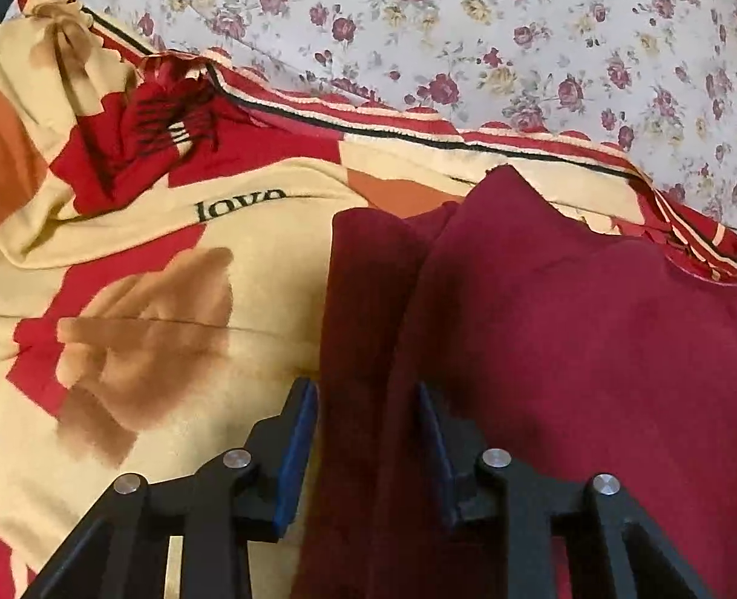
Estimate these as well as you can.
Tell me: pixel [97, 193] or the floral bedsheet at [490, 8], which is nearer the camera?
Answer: Pixel [97, 193] is closer to the camera.
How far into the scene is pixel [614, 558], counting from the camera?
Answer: Looks like 44 millimeters.
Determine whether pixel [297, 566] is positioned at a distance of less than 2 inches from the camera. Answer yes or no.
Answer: No.
